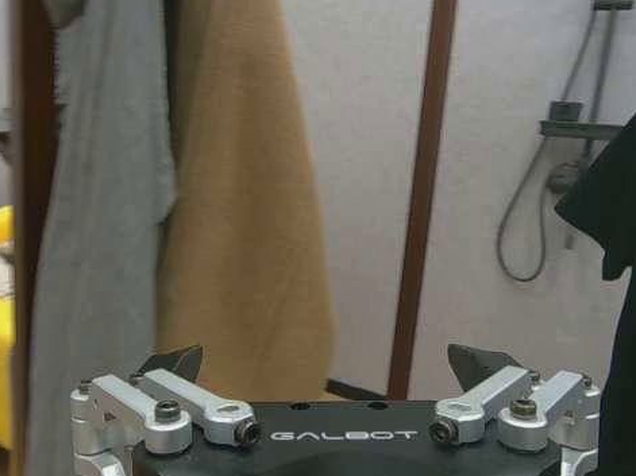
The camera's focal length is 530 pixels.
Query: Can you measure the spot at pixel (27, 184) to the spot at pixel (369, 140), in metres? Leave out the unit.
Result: 1.544
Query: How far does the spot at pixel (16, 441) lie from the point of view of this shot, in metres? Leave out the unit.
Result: 0.618
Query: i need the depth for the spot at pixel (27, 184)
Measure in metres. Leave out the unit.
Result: 0.554
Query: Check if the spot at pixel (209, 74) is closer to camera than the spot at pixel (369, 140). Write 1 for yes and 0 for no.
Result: 1
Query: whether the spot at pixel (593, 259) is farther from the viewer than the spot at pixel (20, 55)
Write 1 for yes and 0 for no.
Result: 1
